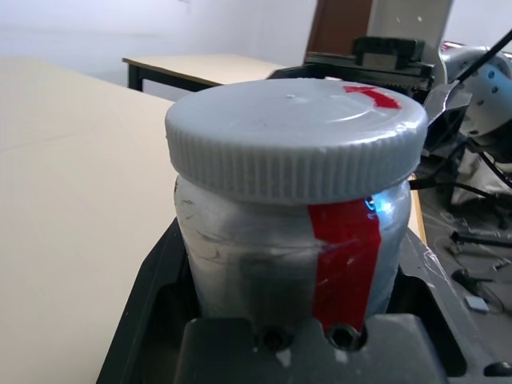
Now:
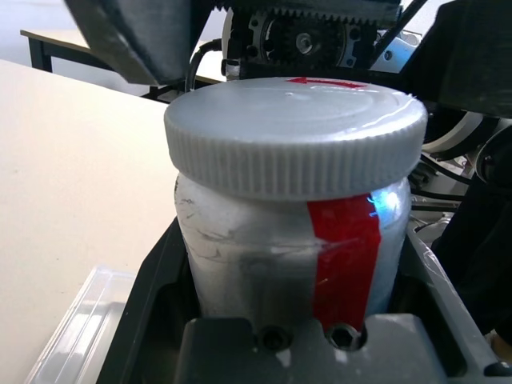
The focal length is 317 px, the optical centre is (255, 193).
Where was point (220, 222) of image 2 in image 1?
moved
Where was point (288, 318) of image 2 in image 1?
on the gripper
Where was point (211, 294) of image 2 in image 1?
on the gripper
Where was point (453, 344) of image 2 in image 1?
on the gripper
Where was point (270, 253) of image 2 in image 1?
moved
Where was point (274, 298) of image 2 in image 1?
on the gripper
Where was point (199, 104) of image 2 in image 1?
on the gripper
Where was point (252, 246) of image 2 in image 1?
moved
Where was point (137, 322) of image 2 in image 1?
on the gripper
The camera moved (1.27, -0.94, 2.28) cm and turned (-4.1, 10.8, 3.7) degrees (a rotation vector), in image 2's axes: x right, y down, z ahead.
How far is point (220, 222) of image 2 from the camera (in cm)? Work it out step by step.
Match in image 1: it moved, so can't triangulate
Depth by eye ≈ 6.7 cm
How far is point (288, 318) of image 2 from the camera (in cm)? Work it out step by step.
Match in image 1: it moves with the camera, so can't triangulate
Depth by eye ≈ 7.3 cm
